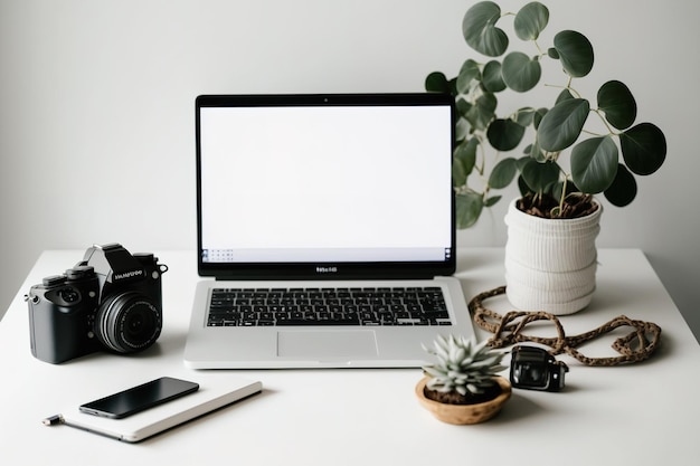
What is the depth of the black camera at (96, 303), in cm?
126.0
